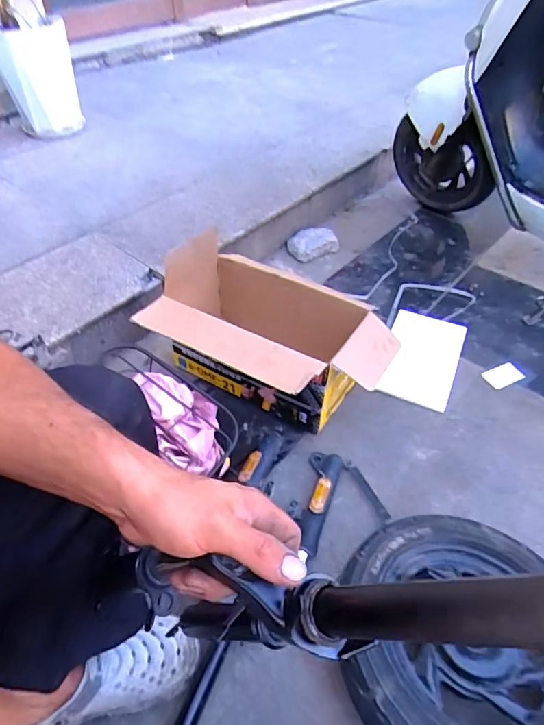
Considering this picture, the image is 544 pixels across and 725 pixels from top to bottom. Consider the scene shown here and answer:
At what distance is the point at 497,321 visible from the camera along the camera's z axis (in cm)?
121.5

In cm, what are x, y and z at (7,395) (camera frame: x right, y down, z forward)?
(-19.1, 2.4, 32.8)

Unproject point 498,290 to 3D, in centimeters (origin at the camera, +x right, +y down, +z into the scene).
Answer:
(63.9, -20.4, 127.9)

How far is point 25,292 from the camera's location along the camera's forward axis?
1057mm

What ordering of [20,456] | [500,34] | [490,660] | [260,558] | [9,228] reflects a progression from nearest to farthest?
[260,558] < [20,456] < [490,660] < [500,34] < [9,228]

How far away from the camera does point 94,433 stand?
1.043 ft

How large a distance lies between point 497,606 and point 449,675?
20.59 inches

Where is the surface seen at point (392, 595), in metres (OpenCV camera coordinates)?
(0.065, 0.126, 0.246)

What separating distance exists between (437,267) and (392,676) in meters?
1.37

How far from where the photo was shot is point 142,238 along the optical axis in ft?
3.98

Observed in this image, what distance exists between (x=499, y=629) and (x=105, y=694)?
23.62 inches

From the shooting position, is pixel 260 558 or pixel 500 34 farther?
pixel 500 34

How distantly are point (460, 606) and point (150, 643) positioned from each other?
0.58 meters

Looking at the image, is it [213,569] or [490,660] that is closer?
[213,569]

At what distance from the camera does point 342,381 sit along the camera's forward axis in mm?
935

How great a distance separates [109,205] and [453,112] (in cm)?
102.5

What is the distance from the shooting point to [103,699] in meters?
0.59

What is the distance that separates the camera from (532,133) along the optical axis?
1.19 m

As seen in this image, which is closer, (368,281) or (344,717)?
(344,717)

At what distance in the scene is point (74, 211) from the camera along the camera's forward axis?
4.218ft

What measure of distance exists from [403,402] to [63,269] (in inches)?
34.75

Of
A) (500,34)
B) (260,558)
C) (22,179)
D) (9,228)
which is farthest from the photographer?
(22,179)

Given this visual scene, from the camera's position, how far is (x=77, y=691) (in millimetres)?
584
